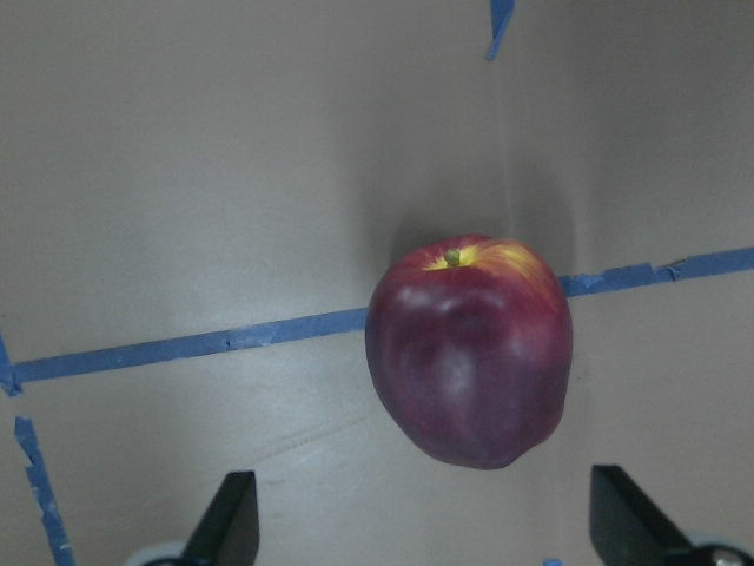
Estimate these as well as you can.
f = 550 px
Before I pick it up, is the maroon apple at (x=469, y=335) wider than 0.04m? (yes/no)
Yes

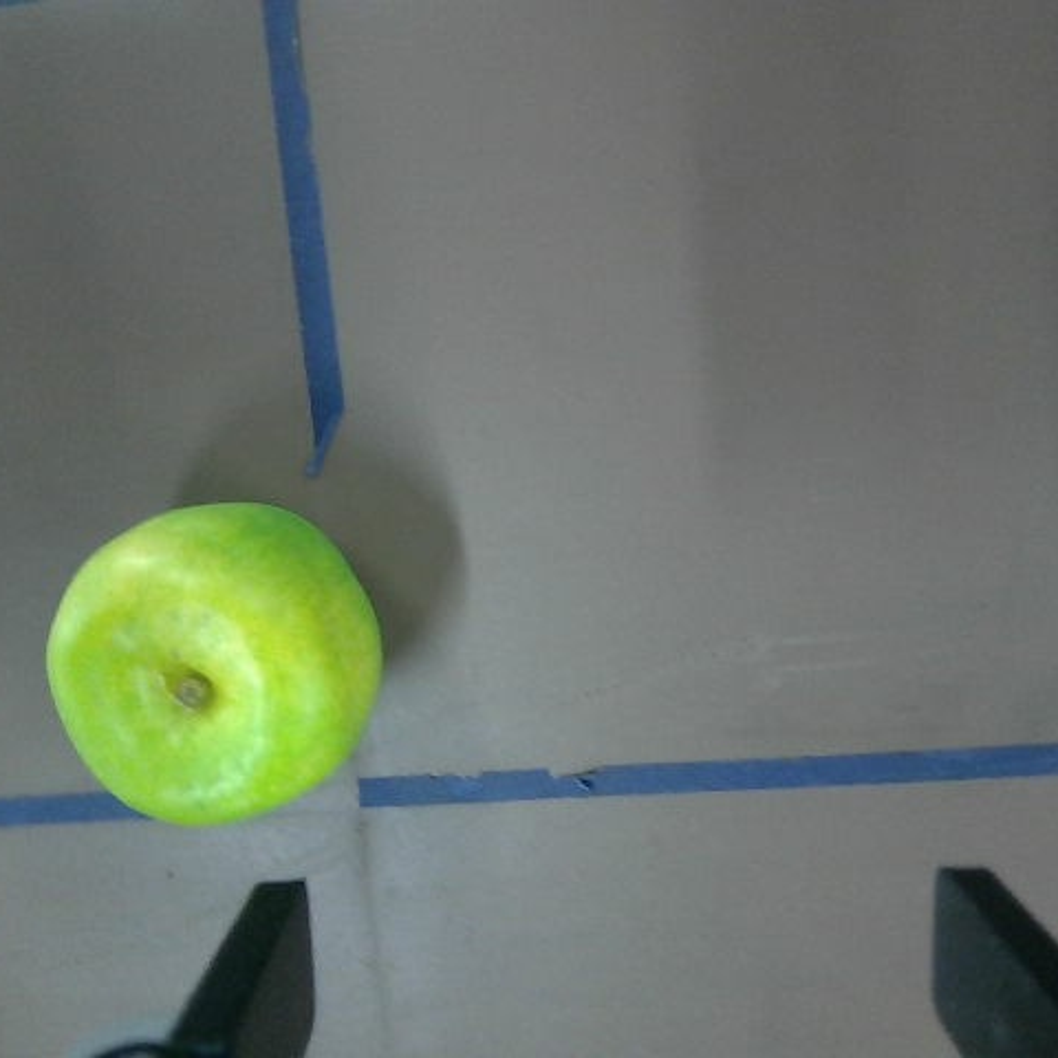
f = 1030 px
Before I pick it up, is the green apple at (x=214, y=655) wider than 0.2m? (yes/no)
No

